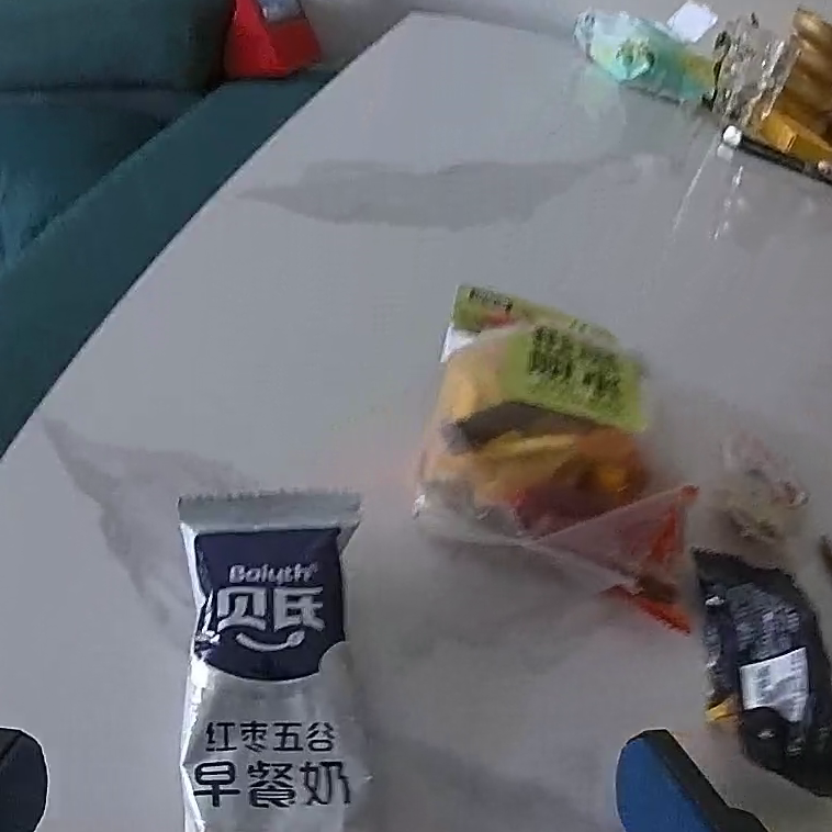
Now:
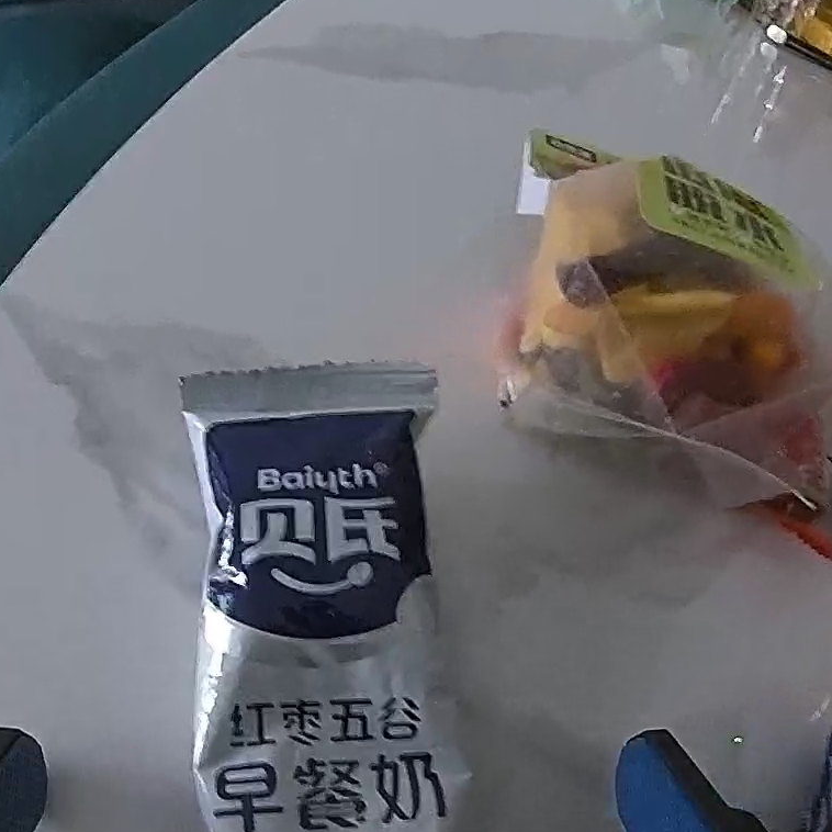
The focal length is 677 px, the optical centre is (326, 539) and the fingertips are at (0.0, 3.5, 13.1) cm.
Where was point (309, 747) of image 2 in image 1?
[258, 753]
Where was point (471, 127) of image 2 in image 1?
[419, 272]
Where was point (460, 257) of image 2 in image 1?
[397, 396]
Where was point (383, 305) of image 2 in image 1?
[332, 439]
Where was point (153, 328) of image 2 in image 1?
[161, 454]
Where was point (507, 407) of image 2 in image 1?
[418, 519]
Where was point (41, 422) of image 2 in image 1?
[70, 523]
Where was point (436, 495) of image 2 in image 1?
[356, 585]
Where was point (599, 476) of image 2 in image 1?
[489, 570]
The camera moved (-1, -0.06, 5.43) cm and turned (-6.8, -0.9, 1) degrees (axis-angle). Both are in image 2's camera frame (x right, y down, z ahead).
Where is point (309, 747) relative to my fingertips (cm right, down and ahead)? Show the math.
In image 1: (258, 753)
Lens distortion: too large to triangulate
Depth by eye ≈ 9.9 cm
Right of the camera ≈ -0.3 cm
Down from the camera ≈ 3.2 cm
Offset = (right, down, depth) - fingertips = (-0.3, 3.2, 9.9) - (0.0, 3.5, 13.1) = (-0.3, -0.3, -3.2) cm
Is that point where the fingertips would close? maybe
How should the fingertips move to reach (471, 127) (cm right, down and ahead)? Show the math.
In image 1: (419, 272)
Lens distortion: too large to triangulate
Depth by eye ≈ 21.5 cm
Right of the camera ≈ 5.4 cm
Down from the camera ≈ -15.4 cm
Offset = (right, down, depth) - fingertips = (5.4, -15.4, 21.5) - (0.0, 3.5, 13.1) = (5.4, -18.9, 8.4) cm
Is that point where the fingertips would close? no
